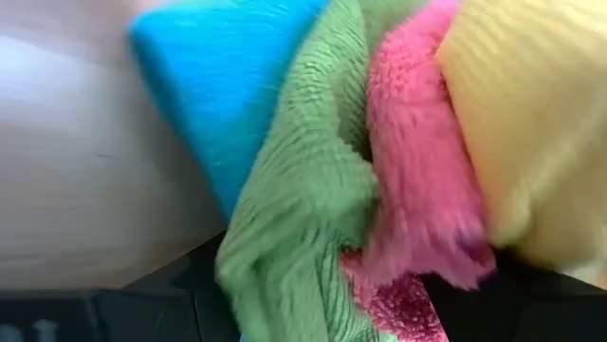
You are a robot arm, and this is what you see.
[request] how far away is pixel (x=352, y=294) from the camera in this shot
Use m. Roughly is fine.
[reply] That's 0.08 m.
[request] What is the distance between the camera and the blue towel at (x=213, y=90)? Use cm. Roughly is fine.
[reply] 7 cm or so.
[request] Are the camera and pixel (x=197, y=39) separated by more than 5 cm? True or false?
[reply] true
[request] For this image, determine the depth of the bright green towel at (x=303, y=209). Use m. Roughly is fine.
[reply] It's 0.06 m away.
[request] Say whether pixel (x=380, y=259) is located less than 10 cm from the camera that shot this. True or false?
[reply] true
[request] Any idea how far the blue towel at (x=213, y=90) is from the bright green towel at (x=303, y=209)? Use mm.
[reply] It's about 36 mm.
